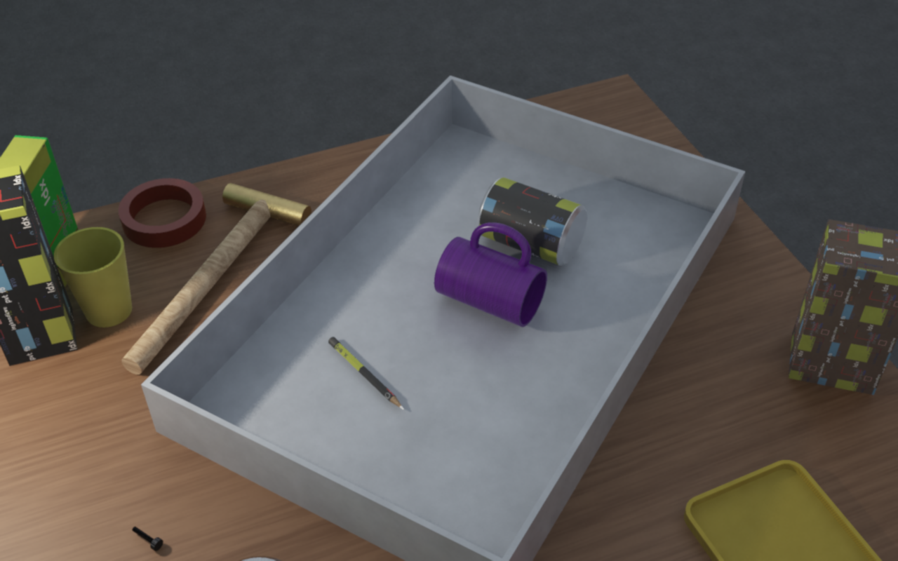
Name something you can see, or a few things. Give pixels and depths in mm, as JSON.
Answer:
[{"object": "mug", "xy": [492, 276], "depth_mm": 1179}]

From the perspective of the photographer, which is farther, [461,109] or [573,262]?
[461,109]

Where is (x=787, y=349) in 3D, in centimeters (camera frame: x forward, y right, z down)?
(118.9, 36.7, 7.5)

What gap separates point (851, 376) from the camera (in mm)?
1133

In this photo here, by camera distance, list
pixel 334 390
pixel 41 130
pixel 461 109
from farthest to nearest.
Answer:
pixel 41 130 > pixel 461 109 > pixel 334 390

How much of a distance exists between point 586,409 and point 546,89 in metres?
1.619

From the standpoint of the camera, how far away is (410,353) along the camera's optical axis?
3.888ft

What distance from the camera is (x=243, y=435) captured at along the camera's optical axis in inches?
40.16

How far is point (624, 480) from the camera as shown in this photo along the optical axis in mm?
1071

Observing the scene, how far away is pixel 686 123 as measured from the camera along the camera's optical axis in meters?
2.532

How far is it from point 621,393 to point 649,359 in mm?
88

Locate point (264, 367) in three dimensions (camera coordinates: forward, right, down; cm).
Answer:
(117.3, -19.7, 9.3)

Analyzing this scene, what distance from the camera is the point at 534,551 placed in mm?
1001

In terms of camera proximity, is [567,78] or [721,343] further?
[567,78]

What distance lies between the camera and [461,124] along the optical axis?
1467 millimetres

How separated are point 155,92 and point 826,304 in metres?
1.955

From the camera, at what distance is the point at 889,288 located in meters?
1.039

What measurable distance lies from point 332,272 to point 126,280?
230mm
